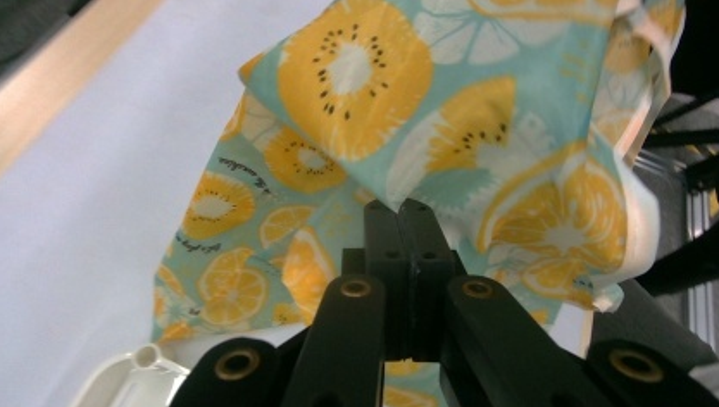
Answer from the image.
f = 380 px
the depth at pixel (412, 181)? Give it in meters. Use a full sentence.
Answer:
Pixel (412, 181) is at a depth of 0.119 meters.
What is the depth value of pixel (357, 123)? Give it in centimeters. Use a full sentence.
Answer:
Looking through the camera, pixel (357, 123) is about 12.1 centimeters away.
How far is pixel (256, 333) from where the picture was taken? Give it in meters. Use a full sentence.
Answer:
Along the camera's viewing axis, pixel (256, 333) is 0.273 meters out.
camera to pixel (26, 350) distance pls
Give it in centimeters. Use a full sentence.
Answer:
Measured from the camera, pixel (26, 350) is 25.5 centimeters away.
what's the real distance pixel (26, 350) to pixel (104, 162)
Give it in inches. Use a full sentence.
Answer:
Taking depth into account, pixel (26, 350) and pixel (104, 162) are 5.8 inches apart.
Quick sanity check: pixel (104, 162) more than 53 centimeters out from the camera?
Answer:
nope
